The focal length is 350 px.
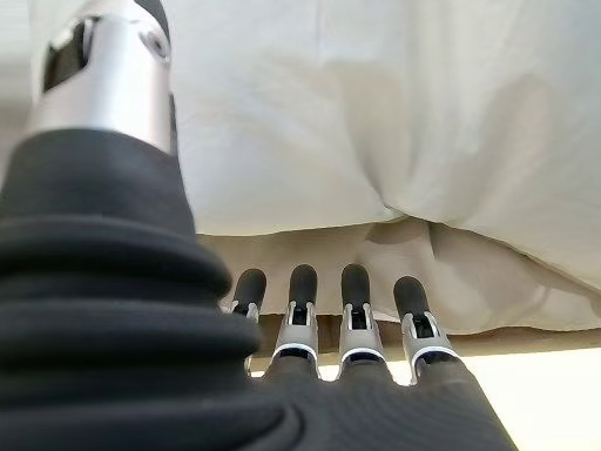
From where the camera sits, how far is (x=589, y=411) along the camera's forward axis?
0.416 m

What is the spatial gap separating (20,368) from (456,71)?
233mm

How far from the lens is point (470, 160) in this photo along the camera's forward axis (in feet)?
0.769

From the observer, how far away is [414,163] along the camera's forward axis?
234 millimetres

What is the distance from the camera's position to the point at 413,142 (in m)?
0.226

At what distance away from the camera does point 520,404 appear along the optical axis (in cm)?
42.4

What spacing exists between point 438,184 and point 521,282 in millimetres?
154

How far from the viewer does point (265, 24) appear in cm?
18.3

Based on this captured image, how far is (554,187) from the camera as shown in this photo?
0.823 ft

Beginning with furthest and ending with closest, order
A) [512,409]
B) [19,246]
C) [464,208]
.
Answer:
[512,409]
[464,208]
[19,246]

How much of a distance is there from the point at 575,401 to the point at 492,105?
1.393 feet

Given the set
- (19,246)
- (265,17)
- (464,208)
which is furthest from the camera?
(464,208)

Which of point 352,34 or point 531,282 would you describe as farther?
point 531,282

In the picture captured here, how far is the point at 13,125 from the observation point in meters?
0.346

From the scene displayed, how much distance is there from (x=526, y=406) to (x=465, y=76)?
42.3 centimetres

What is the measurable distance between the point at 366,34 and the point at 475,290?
0.239 m

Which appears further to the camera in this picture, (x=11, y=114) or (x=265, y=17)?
(x=11, y=114)

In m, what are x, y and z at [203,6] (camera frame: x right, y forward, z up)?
(-0.049, 0.181, 0.110)

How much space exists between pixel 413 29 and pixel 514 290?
0.250 metres

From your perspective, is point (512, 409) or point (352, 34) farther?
point (512, 409)

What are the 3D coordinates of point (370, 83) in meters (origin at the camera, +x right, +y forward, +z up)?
(0.039, 0.201, 0.079)

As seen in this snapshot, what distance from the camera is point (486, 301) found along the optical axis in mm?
322

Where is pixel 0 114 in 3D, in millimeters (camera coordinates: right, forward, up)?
(-291, 339, 107)
